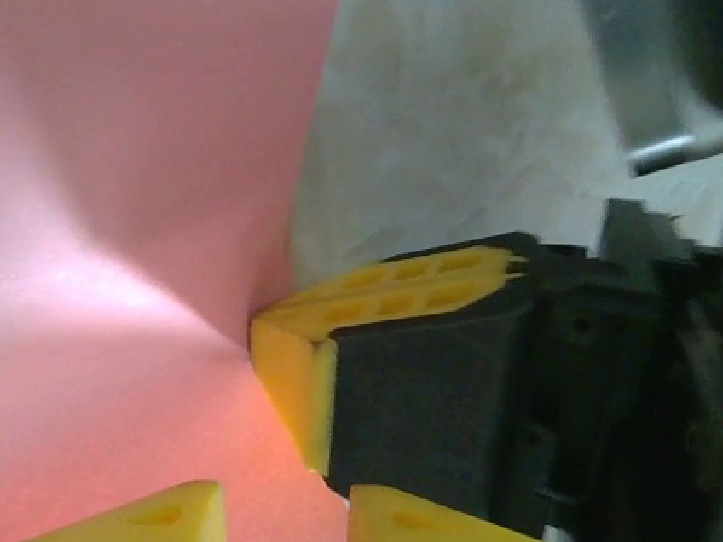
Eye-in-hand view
If you measured straight from the surface at (611, 455) to the surface at (128, 396) with a ruler, what would you get? I need it in inches. -> 4 inches
Find the distance between the surface at (278, 103) and the camera. I need it in inches. -> 6 inches
Using depth, how far is the surface at (65, 362) from the surface at (435, 507)? I need it in inches. -> 3 inches
How far away from the viewer does the surface at (435, 507) sit? I need it in inches. -> 3 inches
I want to know how far the surface at (278, 103) is from the surface at (38, 508). I need it in inches. -> 4 inches
How far away does the surface at (65, 362) sit from the point where this was shot? I need it in inches. -> 5 inches
Quick one: depth of the surface at (128, 396)? I need it in inches. -> 6 inches
Report the depth value at the surface at (41, 326). I need it in inches. -> 5 inches
